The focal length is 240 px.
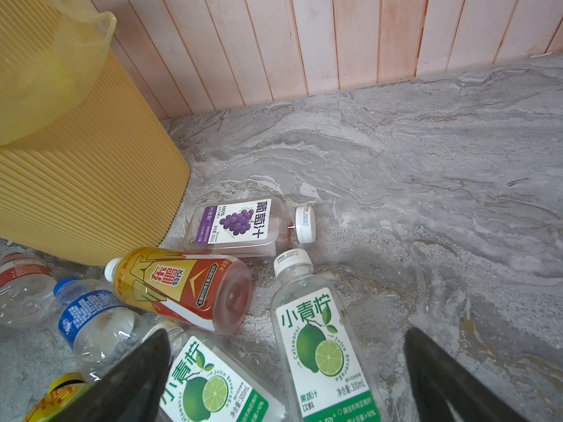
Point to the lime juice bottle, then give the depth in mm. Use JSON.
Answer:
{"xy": [316, 347], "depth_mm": 193}

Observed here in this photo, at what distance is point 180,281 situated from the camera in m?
0.23

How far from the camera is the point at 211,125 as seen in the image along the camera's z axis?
1.613 feet

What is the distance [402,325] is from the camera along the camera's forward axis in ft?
0.71

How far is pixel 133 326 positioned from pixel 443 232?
340mm

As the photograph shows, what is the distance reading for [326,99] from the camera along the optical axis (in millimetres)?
427

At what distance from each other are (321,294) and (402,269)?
0.314 ft

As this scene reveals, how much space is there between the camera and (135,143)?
30.8 centimetres

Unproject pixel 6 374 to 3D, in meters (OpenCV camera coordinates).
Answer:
(-0.352, 0.198, 0.312)

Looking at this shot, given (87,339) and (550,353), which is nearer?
(550,353)

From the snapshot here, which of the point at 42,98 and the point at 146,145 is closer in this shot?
the point at 42,98

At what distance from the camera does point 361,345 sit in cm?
21.9

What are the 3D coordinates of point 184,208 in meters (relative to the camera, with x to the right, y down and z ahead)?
(-0.155, -0.005, 0.382)

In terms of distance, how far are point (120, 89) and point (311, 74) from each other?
0.33m

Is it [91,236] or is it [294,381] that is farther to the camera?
[91,236]

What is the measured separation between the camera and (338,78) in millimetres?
453

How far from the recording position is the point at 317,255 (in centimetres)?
27.6

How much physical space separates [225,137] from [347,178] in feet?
0.84
